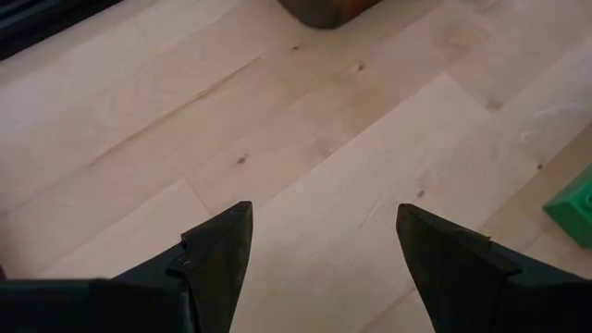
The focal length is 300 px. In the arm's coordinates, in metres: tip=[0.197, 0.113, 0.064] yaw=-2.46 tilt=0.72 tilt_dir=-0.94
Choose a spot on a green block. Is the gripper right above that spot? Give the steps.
Green block: pixel (573, 205)
Where the gripper would land: (310, 248)
Offset right in the image ≈ 0.155 m
Offset up in the image ≈ 0.021 m
Image right, in the arm's axes = (cos(yaw), sin(yaw)) = (cos(-2.46), sin(-2.46)) = (-0.777, -0.630)
Image up, in the arm's axes = (-sin(yaw), cos(yaw)) = (0.630, -0.777)
Move = offset right × image right + offset up × image up = 0.155 × (-0.777, -0.630) + 0.021 × (0.630, -0.777) = (-0.107, -0.114) m
New position = tip + move = (0.197, 0.113) + (-0.107, -0.114) = (0.090, -0.001) m
Distance to move = √((-0.107)² + (-0.114)²) = 0.156 m
Lined up (within 0.02 m)? 0.156 ≥ 0.02, so no
